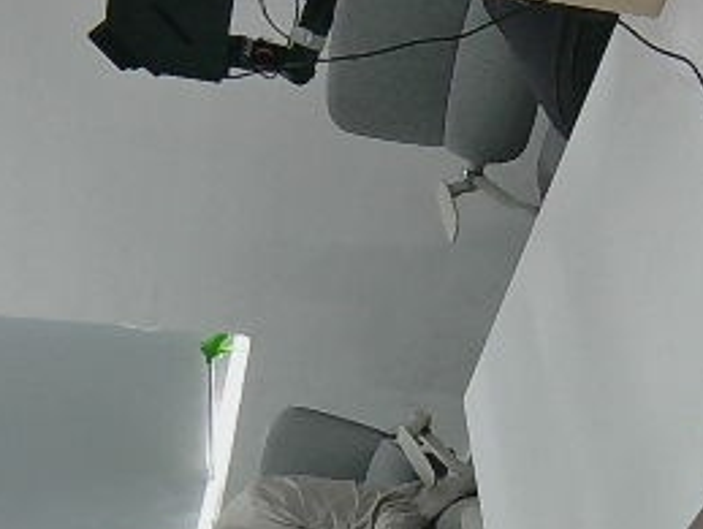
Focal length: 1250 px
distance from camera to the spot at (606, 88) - 1.42 m
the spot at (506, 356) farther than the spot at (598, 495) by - 0.35 m
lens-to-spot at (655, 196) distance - 1.26 m
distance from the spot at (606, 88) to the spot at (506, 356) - 0.41 m
